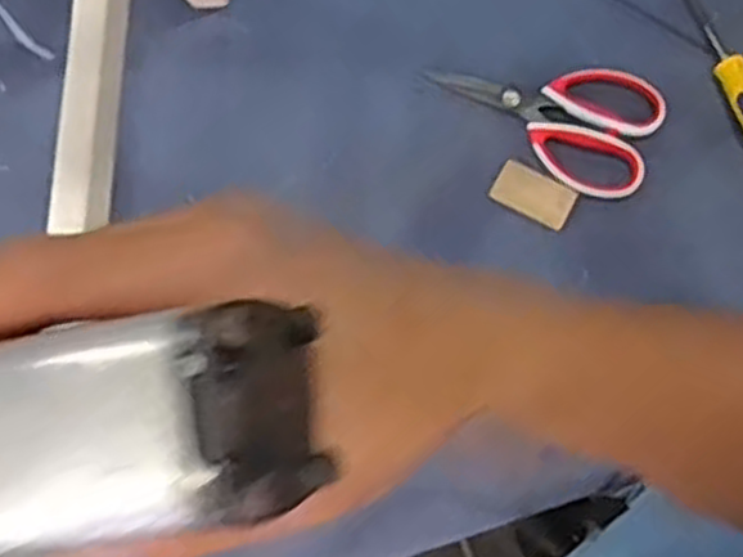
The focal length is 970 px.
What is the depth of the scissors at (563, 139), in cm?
75.1
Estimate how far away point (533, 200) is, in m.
0.731
